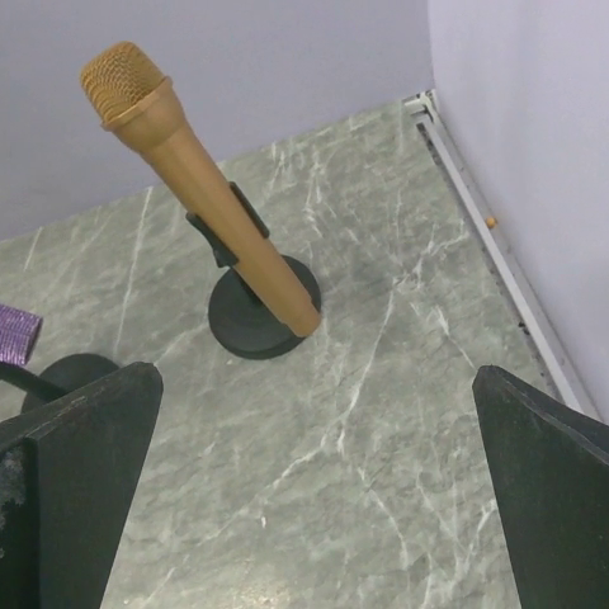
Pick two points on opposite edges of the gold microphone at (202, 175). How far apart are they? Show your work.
True span ≈ 21.1 cm
Edge pixels: (95, 58), (310, 295)
Apparent span = √((310 - 95)² + (295 - 58)²) = 320 px
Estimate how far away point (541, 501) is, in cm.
10.0
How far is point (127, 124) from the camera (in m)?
0.316
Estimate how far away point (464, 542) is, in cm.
41.9
